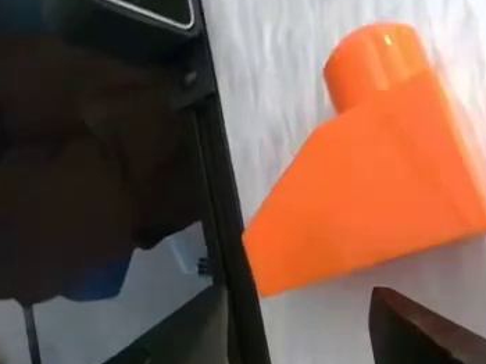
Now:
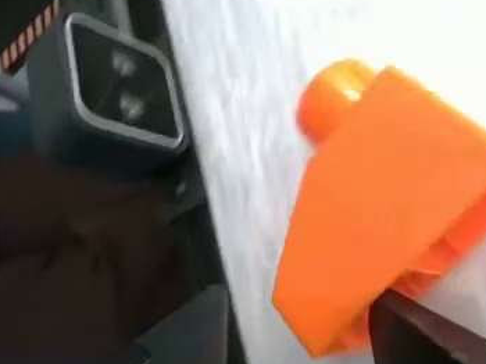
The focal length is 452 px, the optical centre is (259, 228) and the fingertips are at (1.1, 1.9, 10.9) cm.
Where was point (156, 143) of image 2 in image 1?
[166, 24]
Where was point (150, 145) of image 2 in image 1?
[161, 25]
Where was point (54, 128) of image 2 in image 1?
[62, 7]
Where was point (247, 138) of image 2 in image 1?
[261, 29]
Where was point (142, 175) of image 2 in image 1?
[151, 59]
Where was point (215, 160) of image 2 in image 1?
[227, 50]
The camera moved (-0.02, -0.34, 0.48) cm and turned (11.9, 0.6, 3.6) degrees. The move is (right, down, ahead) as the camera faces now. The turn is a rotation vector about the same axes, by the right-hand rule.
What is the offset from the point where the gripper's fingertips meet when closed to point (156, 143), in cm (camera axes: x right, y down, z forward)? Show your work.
Same point in image 1: (166, 24)
Lens distortion: small
With the camera's turn undone = (166, 24) rotated by (-11.9, -0.6, -3.6) degrees = (158, 134)
Parallax in y = 134 − 143 = -9 px, too small to triangulate
Estimated depth ≈ 15.7 cm
Right of the camera = (x − centre x) × depth ÷ focal length = (156 − 259) × 15.7 ÷ 452 = -3.6 cm
Down from the camera = (y − centre y) × depth ÷ focal length = (143 − 228) × 15.7 ÷ 452 = -3.0 cm
From the fingertips = (right, down, depth) − fingertips = (-3.6, -3.0, 15.7) − (1.1, 1.9, 10.9) = (-4.7, -4.9, 4.8) cm
If I closed now, would that point be between the fingertips? no
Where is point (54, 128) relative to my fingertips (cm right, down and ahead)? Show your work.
Same point in image 1: (62, 7)
Lens distortion: small
With the camera's turn undone = (62, 7) rotated by (-11.9, -0.6, -3.6) degrees = (61, 125)
Parallax in x = 61 − 54 = 7 px, too small to triangulate
Estimated depth ≈ 14.1 cm
Right of the camera = (x − centre x) × depth ÷ focal length = (54 − 259) × 14.1 ÷ 452 = -6.4 cm
Down from the camera = (y − centre y) × depth ÷ focal length = (128 − 228) × 14.1 ÷ 452 = -3.1 cm
From the fingertips = (right, down, depth) − fingertips = (-6.4, -3.1, 14.1) − (1.1, 1.9, 10.9) = (-7.5, -5.0, 3.2) cm
If I closed now, would that point be between the fingertips? no
